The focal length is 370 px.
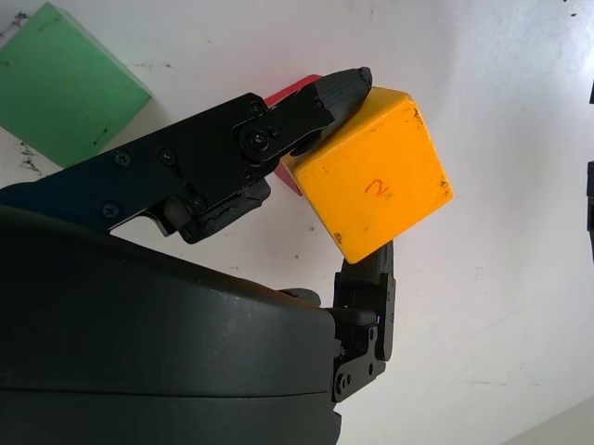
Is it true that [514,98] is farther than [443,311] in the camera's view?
No

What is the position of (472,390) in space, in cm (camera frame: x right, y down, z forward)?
(23.3, 23.2, 50.2)

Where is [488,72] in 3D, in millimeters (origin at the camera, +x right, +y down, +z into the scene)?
(142, -117, 280)

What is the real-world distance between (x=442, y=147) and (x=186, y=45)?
0.204 meters

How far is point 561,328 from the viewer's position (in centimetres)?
53.2

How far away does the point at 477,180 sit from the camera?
0.327 meters

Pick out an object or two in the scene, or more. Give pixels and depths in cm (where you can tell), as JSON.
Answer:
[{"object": "yellow block", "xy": [379, 172]}, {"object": "green block", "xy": [60, 82], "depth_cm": 14.0}]

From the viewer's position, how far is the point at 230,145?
88 millimetres

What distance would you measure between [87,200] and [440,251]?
33.0 cm

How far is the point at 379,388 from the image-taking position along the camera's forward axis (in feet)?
1.343

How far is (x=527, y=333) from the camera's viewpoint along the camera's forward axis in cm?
49.7

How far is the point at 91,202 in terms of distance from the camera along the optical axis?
7.0 cm

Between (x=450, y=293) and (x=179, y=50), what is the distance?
1.106 feet

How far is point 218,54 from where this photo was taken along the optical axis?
0.202 m

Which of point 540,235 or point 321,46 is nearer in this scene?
point 321,46

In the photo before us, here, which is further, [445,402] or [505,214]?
[445,402]

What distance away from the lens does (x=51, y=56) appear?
0.135 m

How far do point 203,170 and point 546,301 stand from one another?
53.7 cm
